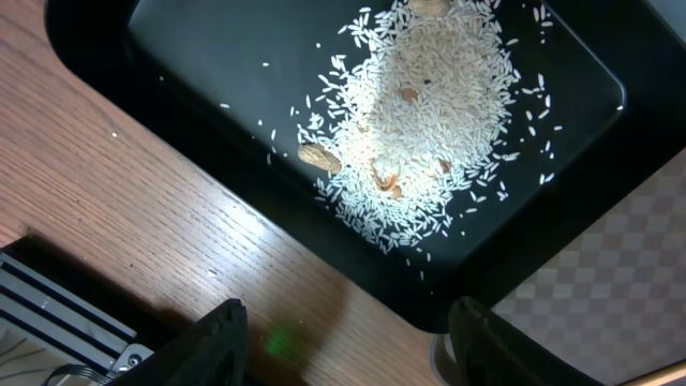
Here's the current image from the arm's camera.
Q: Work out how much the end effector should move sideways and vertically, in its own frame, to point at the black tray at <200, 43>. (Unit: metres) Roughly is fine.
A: 0.08 m to the left, then 0.06 m up
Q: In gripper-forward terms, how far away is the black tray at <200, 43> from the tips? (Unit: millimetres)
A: 143 mm
